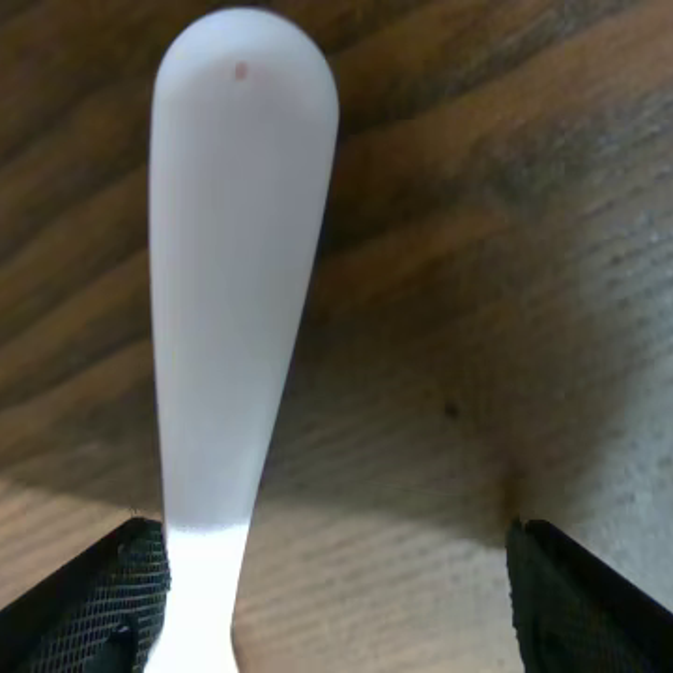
**What's the left-right separation from the fingertips to the white utensil handle at (234,281) (mm)?**
12 left

**The white utensil handle at (234,281) is how far from the camera (mm)? Digits only.**
83

